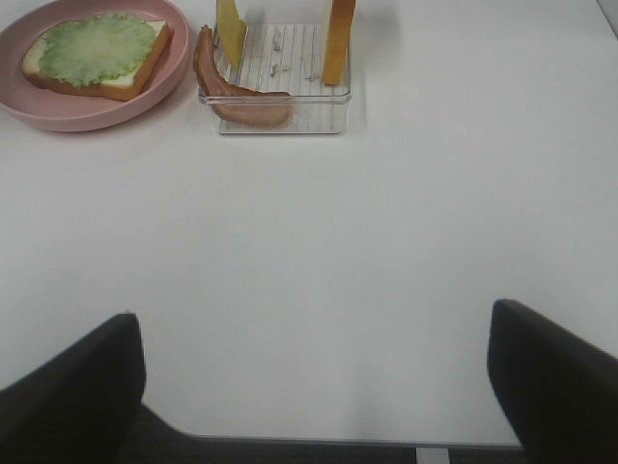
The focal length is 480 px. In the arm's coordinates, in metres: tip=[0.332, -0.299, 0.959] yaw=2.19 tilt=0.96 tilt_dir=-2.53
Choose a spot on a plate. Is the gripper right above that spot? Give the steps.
Plate: at (48, 110)
Spot straight below the gripper: (294, 461)
Gap right in the picture ≈ -0.236 m
Gap up in the picture ≈ 0.302 m
Picture right, in the arm's axes = (cos(yaw), sin(yaw)) = (cos(2.19), sin(2.19)) = (-0.580, 0.814)
Picture up, in the arm's axes = (-sin(yaw), cos(yaw)) = (-0.814, -0.580)
Move = gap right · picture right + gap up · picture up = -0.236 · (-0.580, 0.814) + 0.302 · (-0.814, -0.580) = (-0.109, -0.367) m
New position = tip + move = (0.332, -0.299) + (-0.109, -0.367) = (0.223, -0.666) m
Distance to move = √((-0.109)² + (-0.367)²) = 0.383 m
Lined up (within 0.02 m)? 0.383 ≥ 0.02, so no
